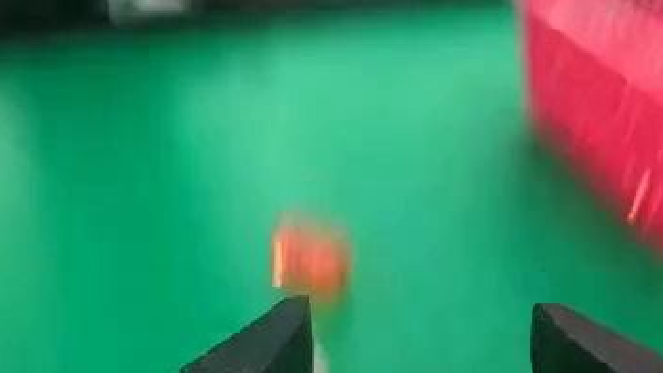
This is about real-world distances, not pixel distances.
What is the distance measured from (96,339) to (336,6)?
0.228 metres

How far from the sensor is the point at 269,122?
0.247 m

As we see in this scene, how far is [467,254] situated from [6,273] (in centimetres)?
13.7

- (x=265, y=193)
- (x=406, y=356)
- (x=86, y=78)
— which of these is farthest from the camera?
(x=86, y=78)

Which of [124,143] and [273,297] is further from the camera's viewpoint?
[124,143]

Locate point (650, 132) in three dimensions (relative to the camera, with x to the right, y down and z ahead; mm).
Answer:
(92, -16, 173)

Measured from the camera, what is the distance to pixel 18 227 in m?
0.203

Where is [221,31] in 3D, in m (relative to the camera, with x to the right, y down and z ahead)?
(-0.054, -0.077, 0.317)

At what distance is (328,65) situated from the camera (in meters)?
0.284

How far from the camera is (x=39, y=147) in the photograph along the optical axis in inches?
9.43

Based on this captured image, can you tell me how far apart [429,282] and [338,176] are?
0.059 m

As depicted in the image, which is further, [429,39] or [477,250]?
[429,39]

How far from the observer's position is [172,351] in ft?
0.520

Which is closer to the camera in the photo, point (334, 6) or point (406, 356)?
point (406, 356)

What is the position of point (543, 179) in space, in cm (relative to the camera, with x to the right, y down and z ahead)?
(7.3, -0.2, 20.9)

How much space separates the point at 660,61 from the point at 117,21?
0.868ft

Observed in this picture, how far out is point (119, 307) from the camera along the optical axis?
17.2 centimetres

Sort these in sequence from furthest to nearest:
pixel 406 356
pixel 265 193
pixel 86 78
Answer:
pixel 86 78, pixel 265 193, pixel 406 356

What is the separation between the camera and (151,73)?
284 mm

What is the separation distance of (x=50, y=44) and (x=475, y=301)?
0.253m

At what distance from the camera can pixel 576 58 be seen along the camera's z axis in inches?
7.85

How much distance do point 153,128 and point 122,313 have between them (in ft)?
0.316

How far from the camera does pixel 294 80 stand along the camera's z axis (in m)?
0.275
